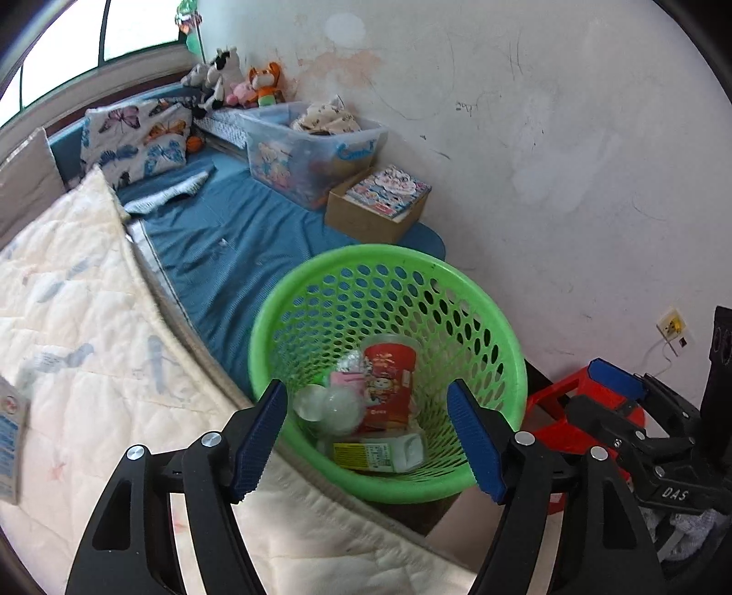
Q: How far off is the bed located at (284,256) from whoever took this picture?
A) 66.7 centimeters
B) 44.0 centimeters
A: A
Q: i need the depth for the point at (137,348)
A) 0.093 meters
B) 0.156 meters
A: B
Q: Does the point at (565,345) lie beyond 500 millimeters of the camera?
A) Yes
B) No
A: A
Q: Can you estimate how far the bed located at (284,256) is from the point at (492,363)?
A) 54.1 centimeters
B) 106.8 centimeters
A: A
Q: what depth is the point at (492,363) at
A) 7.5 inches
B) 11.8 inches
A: B
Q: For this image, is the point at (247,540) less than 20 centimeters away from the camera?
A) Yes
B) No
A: A
